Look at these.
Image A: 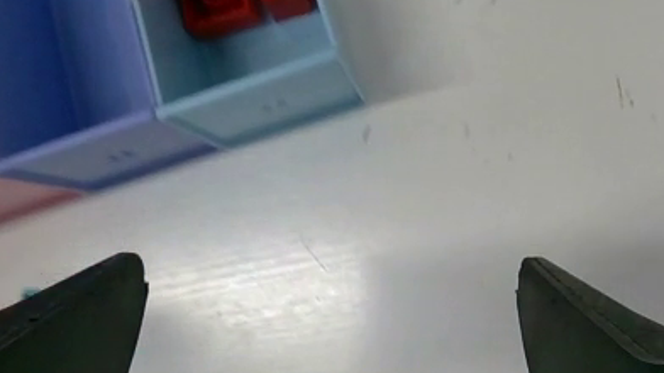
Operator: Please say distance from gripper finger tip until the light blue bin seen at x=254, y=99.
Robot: 13.2 cm
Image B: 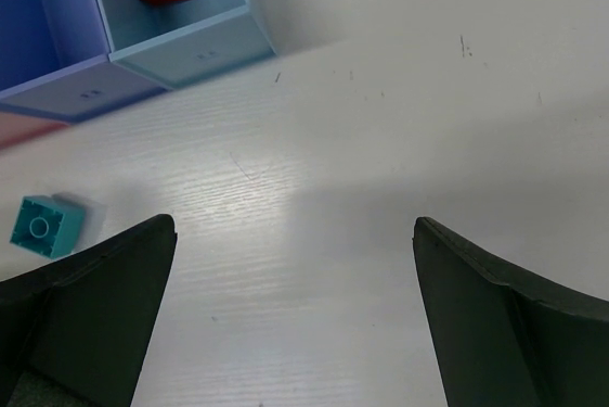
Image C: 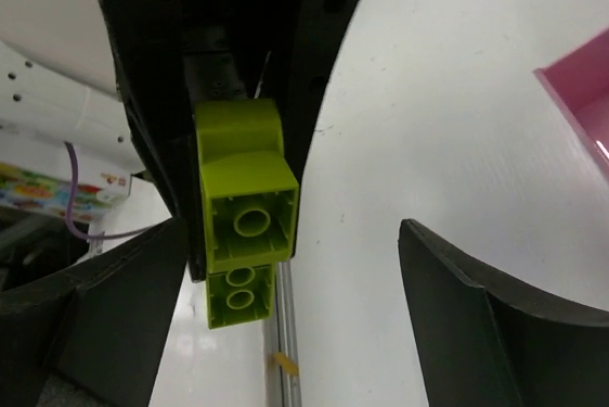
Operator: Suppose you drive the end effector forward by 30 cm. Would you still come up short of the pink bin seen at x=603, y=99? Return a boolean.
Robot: false
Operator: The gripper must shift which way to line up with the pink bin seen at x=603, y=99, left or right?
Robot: right
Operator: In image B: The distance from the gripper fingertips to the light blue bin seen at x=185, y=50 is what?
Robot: 12.5 cm
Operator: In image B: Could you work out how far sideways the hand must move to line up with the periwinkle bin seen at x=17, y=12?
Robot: left: 17.6 cm
